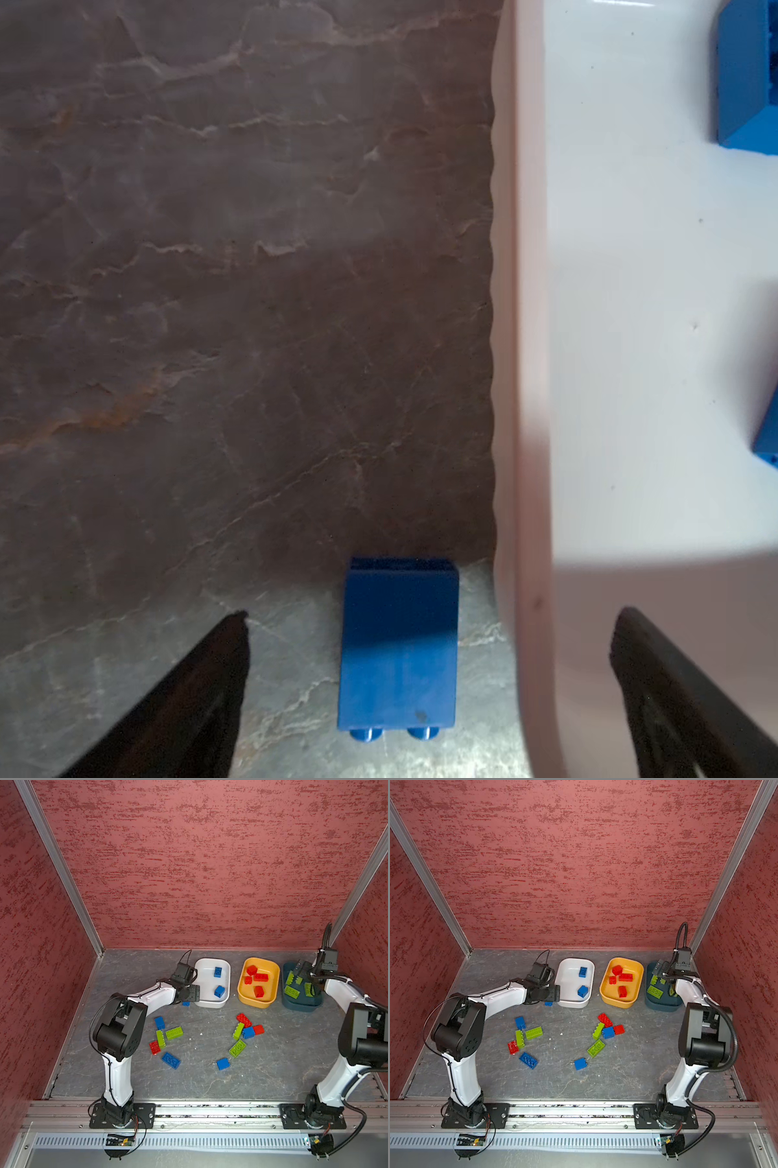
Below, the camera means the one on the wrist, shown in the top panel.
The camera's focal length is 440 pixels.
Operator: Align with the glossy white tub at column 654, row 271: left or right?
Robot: right
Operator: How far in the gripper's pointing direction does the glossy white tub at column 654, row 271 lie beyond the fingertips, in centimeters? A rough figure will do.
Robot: about 9 centimetres
